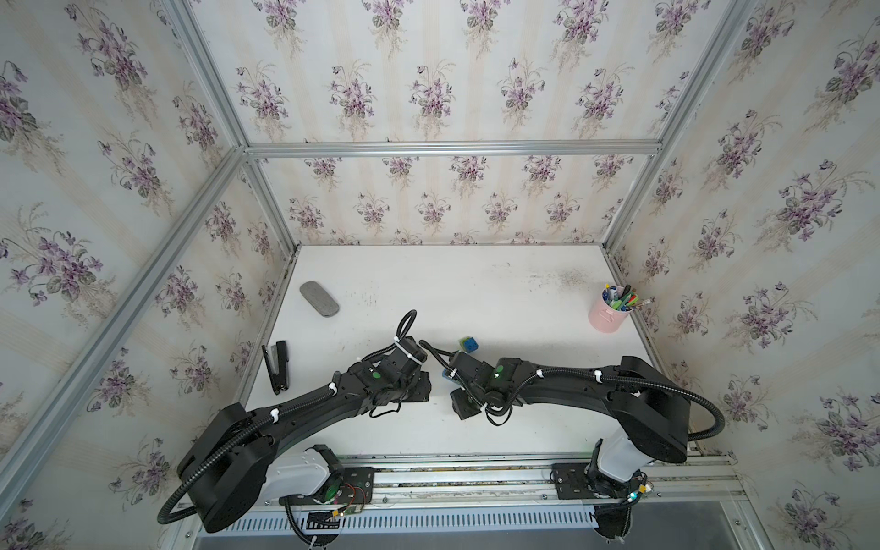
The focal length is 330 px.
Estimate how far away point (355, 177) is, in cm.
105.4
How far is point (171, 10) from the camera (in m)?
0.695
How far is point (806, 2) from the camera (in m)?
0.622
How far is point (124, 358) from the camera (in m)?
0.609
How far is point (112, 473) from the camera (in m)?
0.598
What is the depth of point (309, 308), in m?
1.039
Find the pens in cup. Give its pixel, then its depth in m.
(614, 296), 0.963 m
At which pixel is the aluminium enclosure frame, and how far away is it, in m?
(84, 377), 0.504 m
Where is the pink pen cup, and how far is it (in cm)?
(603, 317), 94.5 cm
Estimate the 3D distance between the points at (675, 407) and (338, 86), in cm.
97.5
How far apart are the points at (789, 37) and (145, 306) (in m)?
1.327
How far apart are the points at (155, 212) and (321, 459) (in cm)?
59.6
